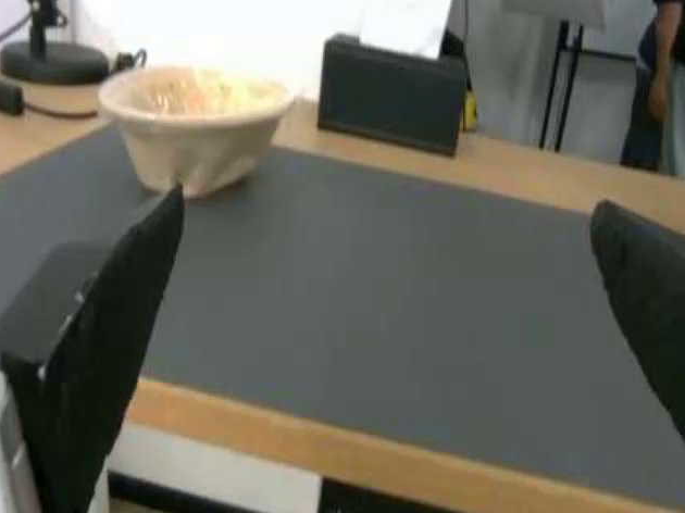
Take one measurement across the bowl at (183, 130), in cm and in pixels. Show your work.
Physical size ≈ 13.9 cm
Edge pixels: (119, 129), (274, 133)
Apparent size = √((274 − 119)² + (133 − 129)²) = 155 px
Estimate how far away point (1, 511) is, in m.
0.061
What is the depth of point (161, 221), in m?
0.114
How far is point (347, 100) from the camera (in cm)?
73.1
